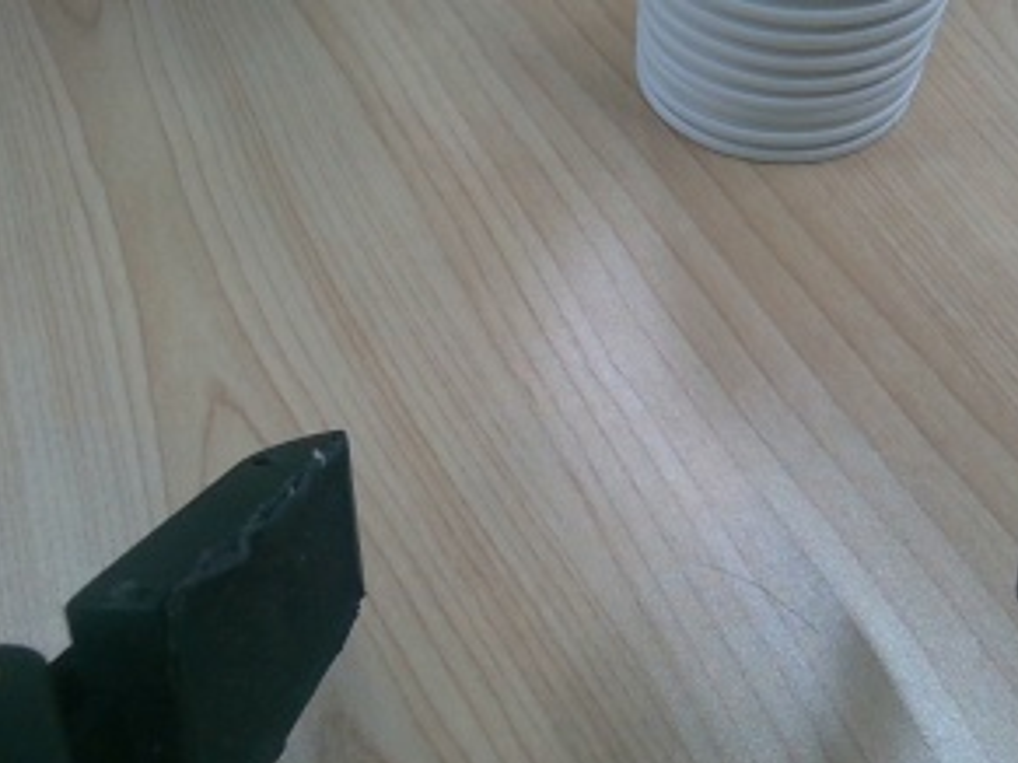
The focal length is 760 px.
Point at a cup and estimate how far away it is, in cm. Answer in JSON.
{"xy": [778, 78], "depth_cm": 16.6}
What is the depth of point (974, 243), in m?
0.173
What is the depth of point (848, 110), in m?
0.175
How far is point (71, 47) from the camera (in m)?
0.213
